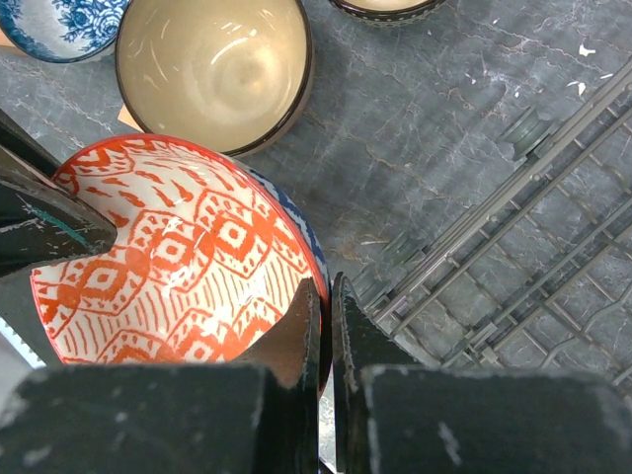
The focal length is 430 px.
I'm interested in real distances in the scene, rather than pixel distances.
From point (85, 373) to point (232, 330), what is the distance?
158 mm

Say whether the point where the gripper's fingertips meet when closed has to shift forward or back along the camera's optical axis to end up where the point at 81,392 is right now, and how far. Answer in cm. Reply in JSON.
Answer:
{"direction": "back", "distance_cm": 11.6}

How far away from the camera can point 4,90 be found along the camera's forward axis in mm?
375

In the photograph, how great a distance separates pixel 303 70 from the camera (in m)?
0.26

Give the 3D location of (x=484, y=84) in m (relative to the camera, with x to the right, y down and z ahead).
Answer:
(0.120, -0.108, 0.297)

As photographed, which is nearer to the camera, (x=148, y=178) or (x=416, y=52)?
(x=148, y=178)

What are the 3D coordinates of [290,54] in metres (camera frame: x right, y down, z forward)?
(-0.017, -0.124, 0.290)

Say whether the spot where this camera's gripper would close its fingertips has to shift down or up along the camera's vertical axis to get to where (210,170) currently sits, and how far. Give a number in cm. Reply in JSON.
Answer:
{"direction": "up", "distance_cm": 4.0}

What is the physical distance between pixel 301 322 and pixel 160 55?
264 mm

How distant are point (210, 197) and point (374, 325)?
90 millimetres

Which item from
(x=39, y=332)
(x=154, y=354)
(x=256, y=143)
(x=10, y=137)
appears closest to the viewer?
(x=10, y=137)

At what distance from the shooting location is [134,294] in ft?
0.61

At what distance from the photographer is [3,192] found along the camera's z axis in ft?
0.40

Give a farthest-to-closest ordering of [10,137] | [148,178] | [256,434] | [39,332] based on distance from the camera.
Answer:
[39,332] > [148,178] > [10,137] > [256,434]

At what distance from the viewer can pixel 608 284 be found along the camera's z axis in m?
0.29

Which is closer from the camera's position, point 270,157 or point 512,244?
point 512,244

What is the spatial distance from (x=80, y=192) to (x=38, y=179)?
2.5 centimetres

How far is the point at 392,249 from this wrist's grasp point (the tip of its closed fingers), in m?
0.17

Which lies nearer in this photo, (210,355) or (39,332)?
(210,355)

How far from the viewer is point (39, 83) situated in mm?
368

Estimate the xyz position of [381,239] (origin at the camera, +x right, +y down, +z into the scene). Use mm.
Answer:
(49, 2, 317)

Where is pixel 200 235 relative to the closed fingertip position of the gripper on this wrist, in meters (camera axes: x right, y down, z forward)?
(-0.051, -0.018, 0.028)

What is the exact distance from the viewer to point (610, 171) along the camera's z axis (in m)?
0.28

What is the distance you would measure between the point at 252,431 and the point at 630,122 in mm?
342

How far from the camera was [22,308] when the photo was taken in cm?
37.8

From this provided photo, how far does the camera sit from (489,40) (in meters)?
0.29

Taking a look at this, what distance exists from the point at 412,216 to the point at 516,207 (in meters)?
0.07
